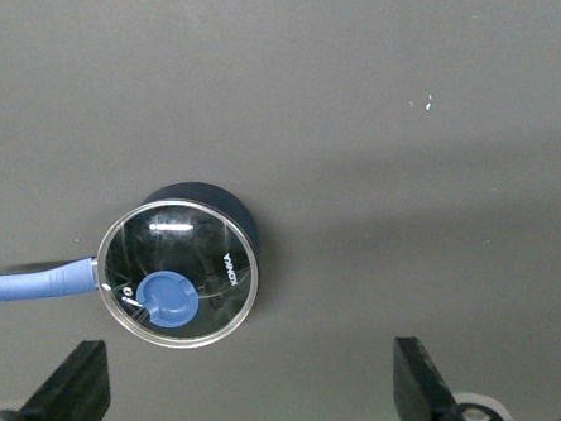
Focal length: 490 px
With respect to the gripper, is the light blue handle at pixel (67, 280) located on the left or on the right?
(a) right
(b) left
Answer:
(b) left
how far in front of the tool tip is the light blue handle, along the approach
(a) 0.09 m
(b) 0.37 m
(c) 0.18 m
Answer:
(b) 0.37 m
